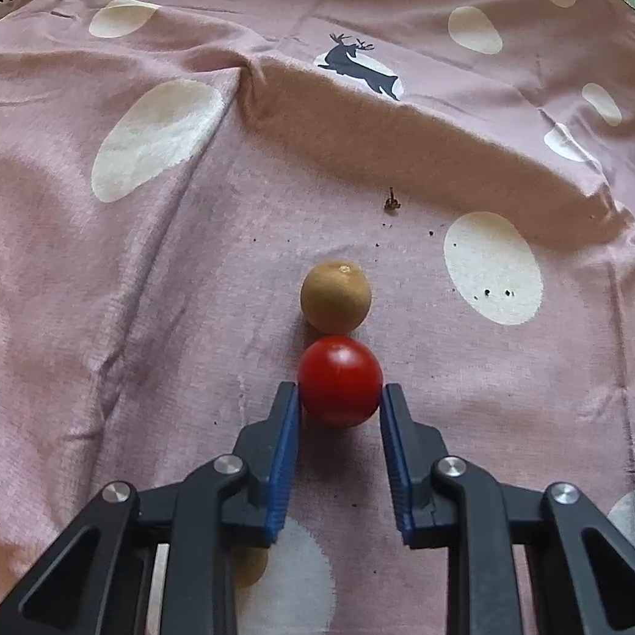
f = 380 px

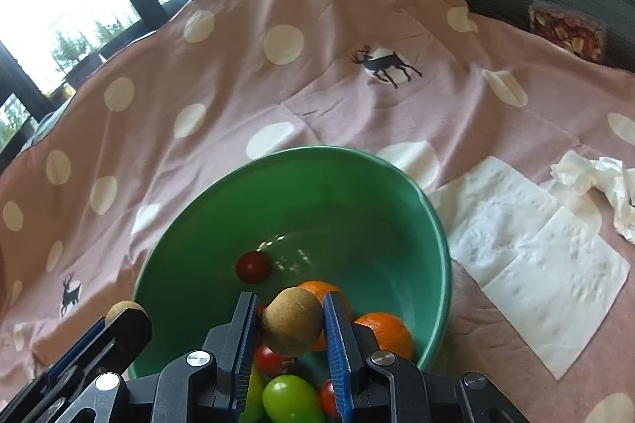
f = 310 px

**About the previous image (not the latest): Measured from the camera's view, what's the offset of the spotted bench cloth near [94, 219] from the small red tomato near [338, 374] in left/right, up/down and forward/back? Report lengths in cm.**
9.9 cm left, then 5.5 cm up, then 1.1 cm forward

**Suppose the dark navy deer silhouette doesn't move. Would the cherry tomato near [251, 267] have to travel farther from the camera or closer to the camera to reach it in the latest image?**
farther

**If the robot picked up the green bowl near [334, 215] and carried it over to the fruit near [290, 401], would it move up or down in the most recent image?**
down

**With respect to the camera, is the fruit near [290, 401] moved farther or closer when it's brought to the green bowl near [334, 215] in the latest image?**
farther

